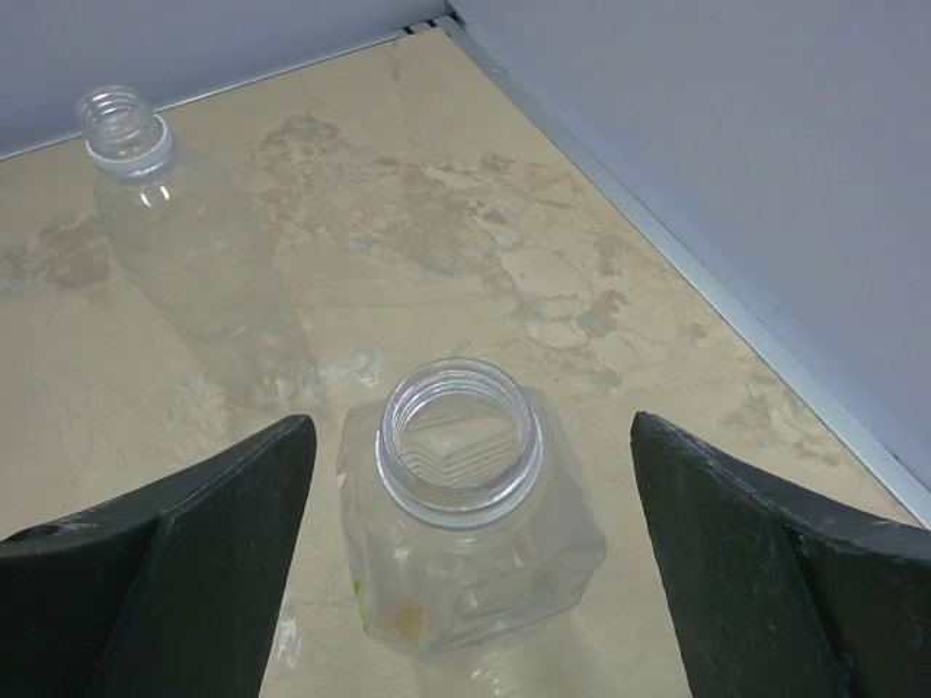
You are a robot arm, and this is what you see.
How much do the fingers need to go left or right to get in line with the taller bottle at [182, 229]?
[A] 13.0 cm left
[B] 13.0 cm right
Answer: A
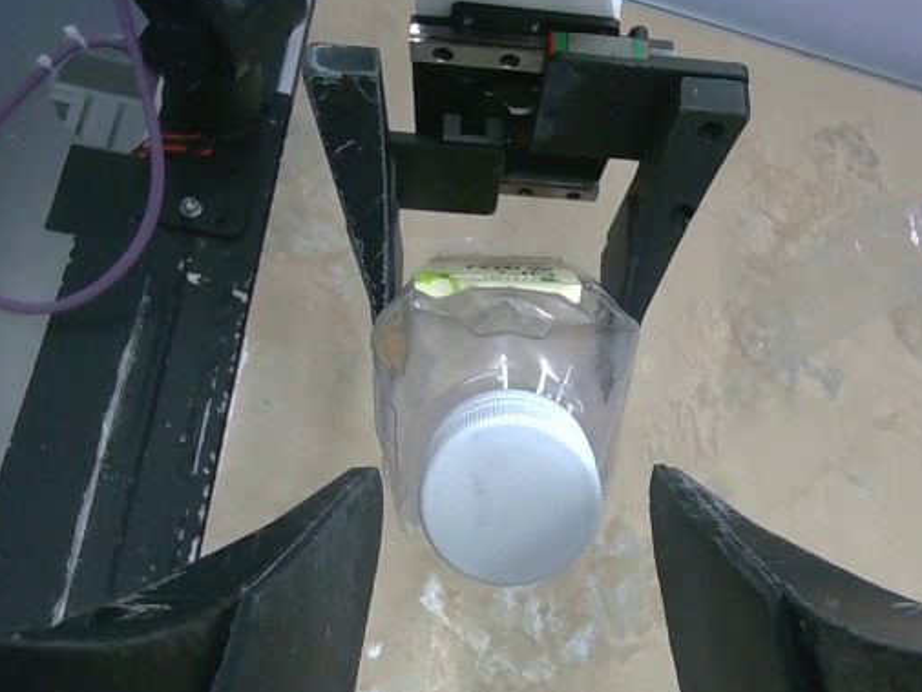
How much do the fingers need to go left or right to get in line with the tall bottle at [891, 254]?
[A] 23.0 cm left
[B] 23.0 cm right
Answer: B
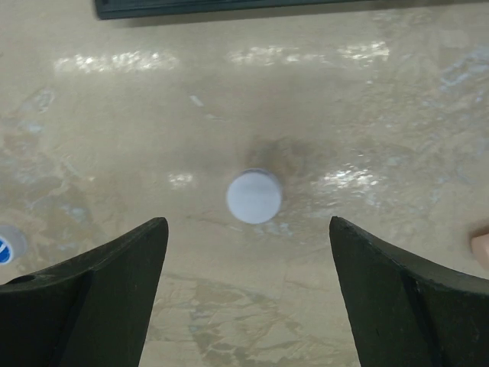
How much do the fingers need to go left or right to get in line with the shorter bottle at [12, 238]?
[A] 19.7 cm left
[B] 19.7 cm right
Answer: A
